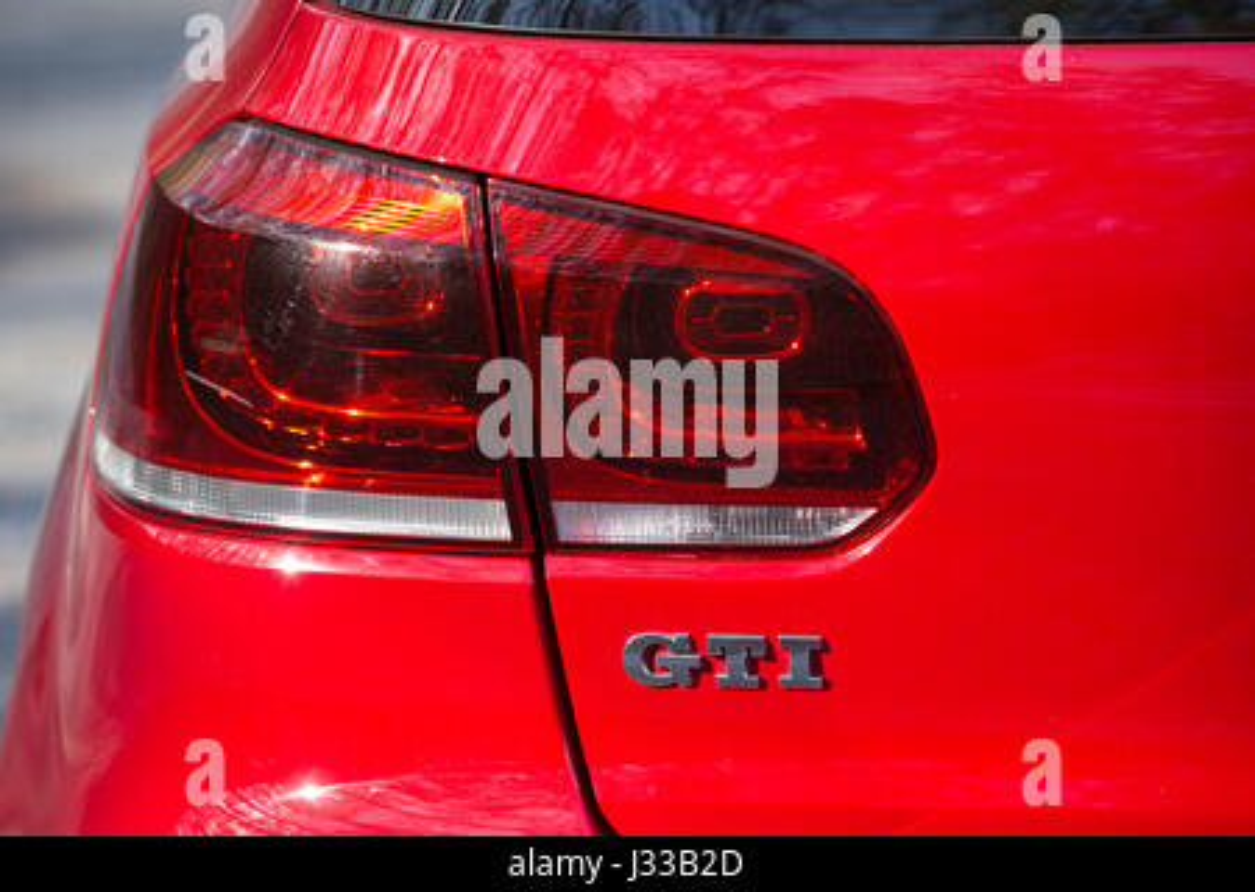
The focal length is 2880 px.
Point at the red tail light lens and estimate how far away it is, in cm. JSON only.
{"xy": [394, 341], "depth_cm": 140.9}
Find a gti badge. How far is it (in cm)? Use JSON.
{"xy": [734, 662], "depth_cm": 136.2}
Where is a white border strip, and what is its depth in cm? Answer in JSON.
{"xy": [294, 503], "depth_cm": 142.1}
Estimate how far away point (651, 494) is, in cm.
140.0
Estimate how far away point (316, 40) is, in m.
1.468
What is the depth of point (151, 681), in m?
1.419
